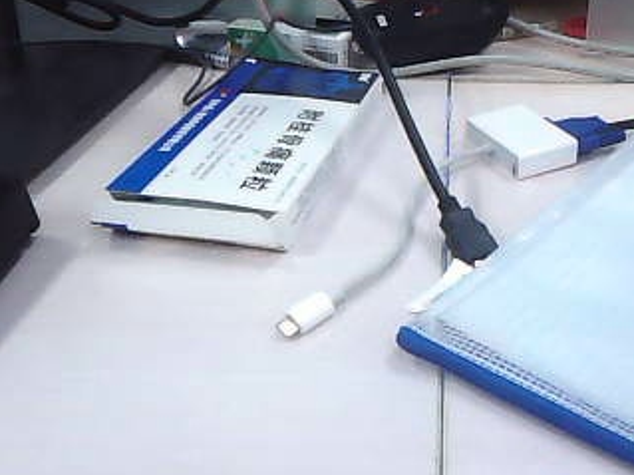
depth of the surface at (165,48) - 66.1 cm
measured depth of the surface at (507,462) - 31.2 cm
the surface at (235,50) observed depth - 63.3 cm
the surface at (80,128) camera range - 55.1 cm
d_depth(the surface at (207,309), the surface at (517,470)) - 8.8 cm
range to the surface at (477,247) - 41.2 cm
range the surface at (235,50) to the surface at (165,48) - 6.0 cm
